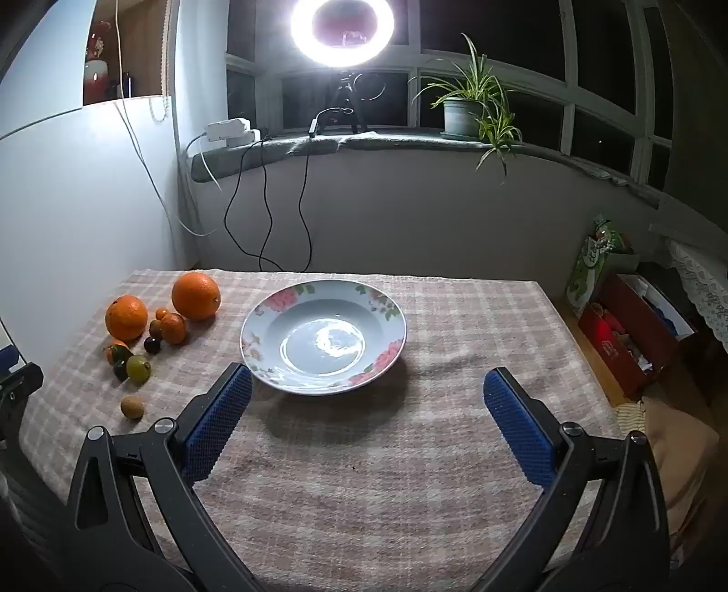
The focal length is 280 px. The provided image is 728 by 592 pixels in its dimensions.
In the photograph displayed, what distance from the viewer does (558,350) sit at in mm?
288

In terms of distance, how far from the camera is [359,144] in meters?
0.581

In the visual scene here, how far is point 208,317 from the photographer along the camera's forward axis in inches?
13.94

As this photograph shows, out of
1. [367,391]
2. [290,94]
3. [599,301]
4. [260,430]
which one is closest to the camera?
[260,430]

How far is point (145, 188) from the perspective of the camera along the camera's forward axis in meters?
0.497

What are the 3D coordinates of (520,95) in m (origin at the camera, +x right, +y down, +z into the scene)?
(0.791, -0.978, 1.014)

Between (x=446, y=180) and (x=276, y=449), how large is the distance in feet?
2.072

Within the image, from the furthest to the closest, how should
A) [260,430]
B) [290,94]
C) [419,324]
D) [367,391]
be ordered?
1. [290,94]
2. [419,324]
3. [367,391]
4. [260,430]

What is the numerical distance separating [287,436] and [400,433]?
0.099 meters

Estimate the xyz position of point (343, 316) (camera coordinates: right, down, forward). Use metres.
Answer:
(-0.027, 0.035, 0.343)

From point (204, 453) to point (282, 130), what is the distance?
149.5 centimetres

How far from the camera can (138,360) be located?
24.5 centimetres

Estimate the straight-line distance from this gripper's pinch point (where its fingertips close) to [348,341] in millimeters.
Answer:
185

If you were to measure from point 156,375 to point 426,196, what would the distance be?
642mm

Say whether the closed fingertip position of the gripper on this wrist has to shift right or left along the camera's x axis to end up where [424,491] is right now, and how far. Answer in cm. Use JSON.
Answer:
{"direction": "right", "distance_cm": 4.5}

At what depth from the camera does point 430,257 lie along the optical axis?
72.9 cm

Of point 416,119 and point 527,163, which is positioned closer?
point 527,163

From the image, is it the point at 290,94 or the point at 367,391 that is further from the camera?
the point at 290,94

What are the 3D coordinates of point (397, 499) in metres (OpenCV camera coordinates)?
(0.025, 0.161, 0.168)

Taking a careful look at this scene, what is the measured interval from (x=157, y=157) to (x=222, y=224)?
0.276 m

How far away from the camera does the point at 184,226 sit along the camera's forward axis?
2.215ft

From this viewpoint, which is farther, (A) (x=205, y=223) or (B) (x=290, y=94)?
(B) (x=290, y=94)

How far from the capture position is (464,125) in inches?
22.84

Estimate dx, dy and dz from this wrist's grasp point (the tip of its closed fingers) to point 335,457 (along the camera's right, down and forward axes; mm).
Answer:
(-26, 104, 71)

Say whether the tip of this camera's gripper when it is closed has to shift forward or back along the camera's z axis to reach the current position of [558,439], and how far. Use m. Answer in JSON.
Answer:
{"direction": "back", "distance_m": 0.073}

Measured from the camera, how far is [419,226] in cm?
68.4

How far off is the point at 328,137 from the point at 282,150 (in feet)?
0.371
